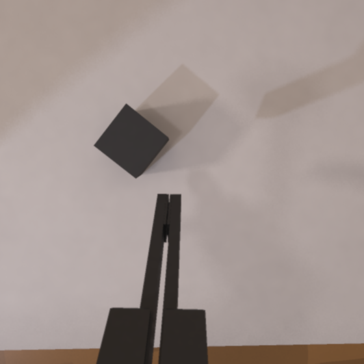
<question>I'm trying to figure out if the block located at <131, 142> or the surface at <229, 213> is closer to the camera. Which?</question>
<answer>The block located at <131, 142>.</answer>
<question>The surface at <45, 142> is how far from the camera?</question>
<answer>0.249 m.</answer>
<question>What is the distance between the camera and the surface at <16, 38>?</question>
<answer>0.240 m.</answer>
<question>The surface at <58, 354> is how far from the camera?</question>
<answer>0.269 m.</answer>
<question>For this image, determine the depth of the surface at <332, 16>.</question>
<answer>0.246 m.</answer>
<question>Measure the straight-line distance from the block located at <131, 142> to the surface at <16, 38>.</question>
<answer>0.139 m.</answer>
